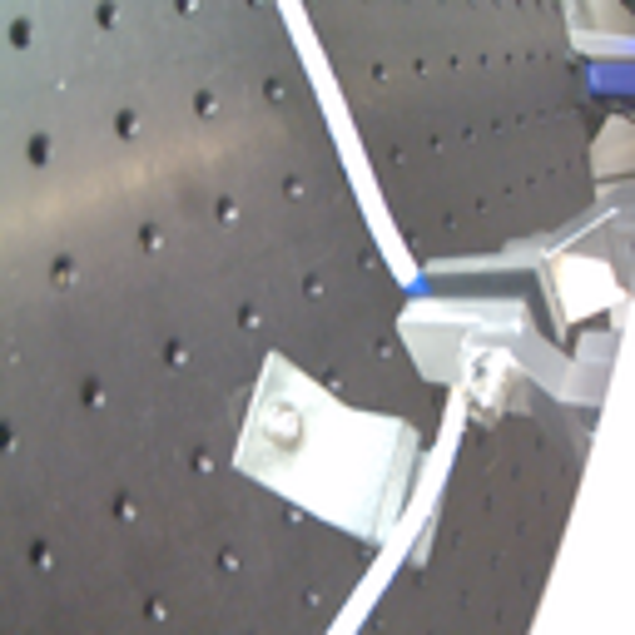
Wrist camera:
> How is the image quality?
Blurry, with overexposed bright areas
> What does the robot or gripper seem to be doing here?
It seems to be handling a white cable near metal brackets on a perforated board.
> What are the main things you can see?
Perforated dark board, white cable, metal brackets, screw
> Depth estimate for the spot at pixel (186, 210), please. Measure in cm.
approx. 14.1 centimetres
